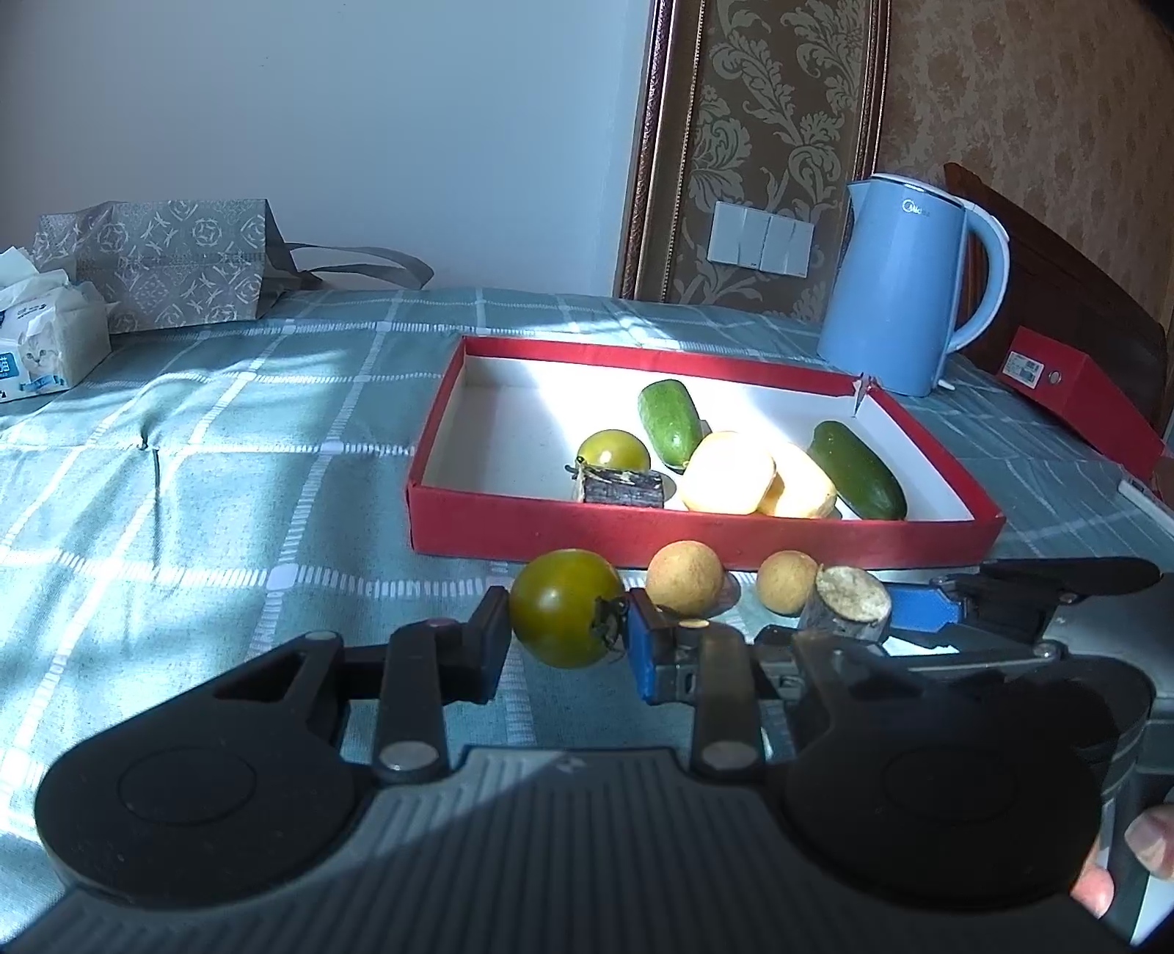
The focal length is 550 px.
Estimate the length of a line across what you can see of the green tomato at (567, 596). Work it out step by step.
Real size ≈ 3.2 cm
Edges: (567, 550), (567, 669)
Size in pixels = 669 - 550 = 119 px
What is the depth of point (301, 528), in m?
0.216
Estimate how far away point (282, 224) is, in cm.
63.4
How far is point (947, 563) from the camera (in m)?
0.241
